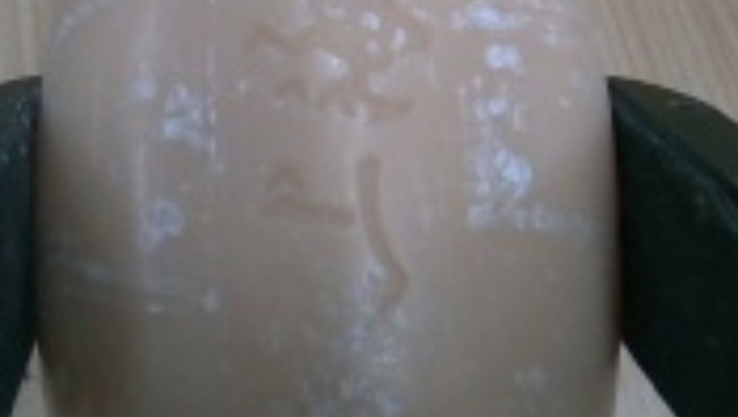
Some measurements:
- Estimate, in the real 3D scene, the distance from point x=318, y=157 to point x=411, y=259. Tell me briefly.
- Between point x=318, y=157 and point x=411, y=259, the distance is 1.0 cm.
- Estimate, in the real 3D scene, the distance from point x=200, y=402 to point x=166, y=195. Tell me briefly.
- Between point x=200, y=402 and point x=166, y=195, the distance is 1.6 cm.
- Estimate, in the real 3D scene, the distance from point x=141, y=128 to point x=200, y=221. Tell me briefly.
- Between point x=141, y=128 and point x=200, y=221, the distance is 0.9 cm.
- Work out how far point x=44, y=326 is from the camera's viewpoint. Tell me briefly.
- The camera is separated from point x=44, y=326 by 7.8 cm.
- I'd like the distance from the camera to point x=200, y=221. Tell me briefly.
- Point x=200, y=221 is at a depth of 7.0 cm.
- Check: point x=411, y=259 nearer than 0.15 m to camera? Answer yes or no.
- Yes
